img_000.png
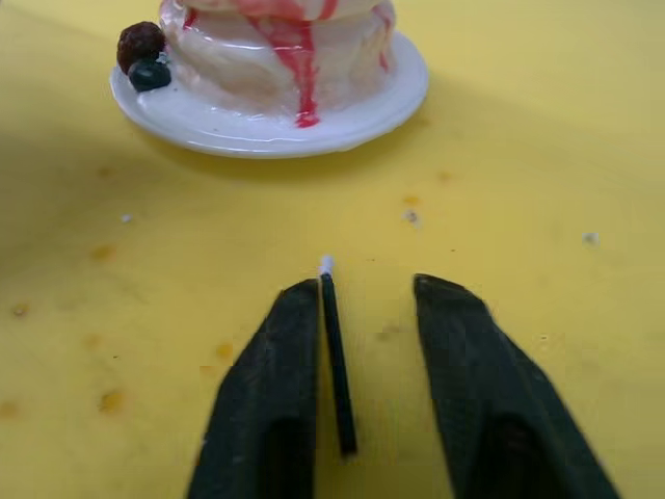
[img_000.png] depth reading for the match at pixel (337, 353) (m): 0.092
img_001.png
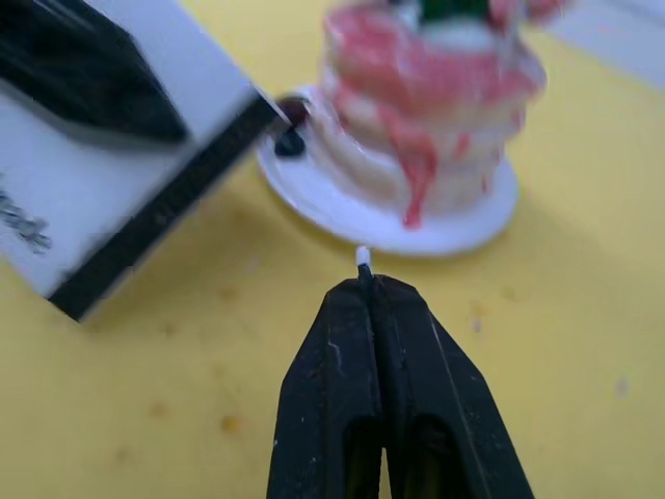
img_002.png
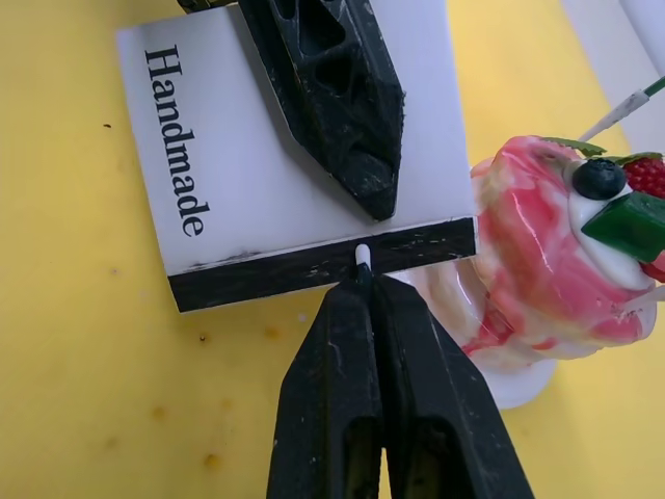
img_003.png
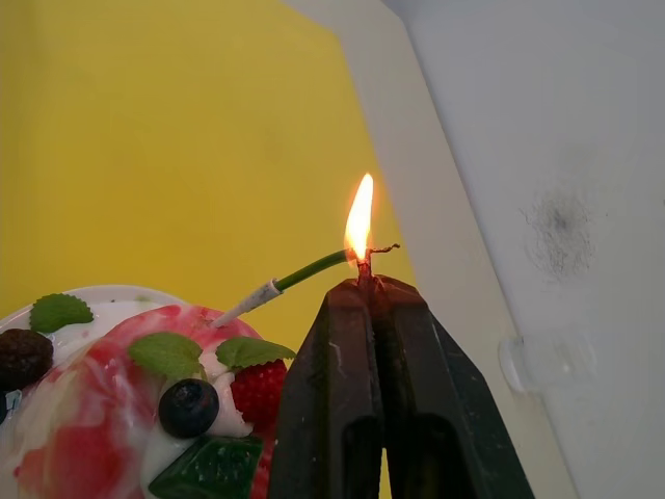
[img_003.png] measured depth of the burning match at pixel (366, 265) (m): 0.103
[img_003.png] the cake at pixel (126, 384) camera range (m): 0.105
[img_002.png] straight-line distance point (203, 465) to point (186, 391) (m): 0.021
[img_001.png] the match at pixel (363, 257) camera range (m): 0.107
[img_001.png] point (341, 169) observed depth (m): 0.158
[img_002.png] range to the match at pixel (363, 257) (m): 0.104
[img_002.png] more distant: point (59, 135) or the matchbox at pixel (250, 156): point (59, 135)
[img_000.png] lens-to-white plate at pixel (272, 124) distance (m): 0.127
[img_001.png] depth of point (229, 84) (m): 0.110
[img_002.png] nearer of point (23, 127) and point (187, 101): point (187, 101)
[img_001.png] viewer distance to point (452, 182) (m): 0.150
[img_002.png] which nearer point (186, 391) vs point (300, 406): point (300, 406)
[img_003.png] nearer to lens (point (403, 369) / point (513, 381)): point (403, 369)
